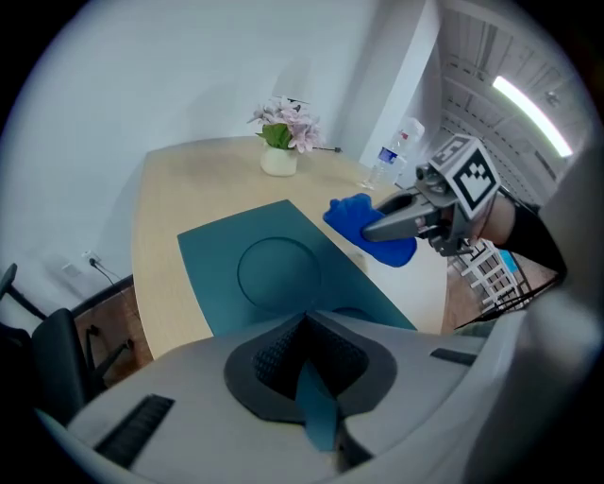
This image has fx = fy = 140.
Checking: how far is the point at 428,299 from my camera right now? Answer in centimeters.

23.5 centimeters

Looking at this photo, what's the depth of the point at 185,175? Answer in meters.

0.289 meters

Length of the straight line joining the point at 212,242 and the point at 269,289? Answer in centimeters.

7.3 centimeters

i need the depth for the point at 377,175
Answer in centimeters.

46.8 centimeters

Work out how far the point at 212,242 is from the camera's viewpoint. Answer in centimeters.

12.7 centimeters

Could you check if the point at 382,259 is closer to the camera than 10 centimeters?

Nope

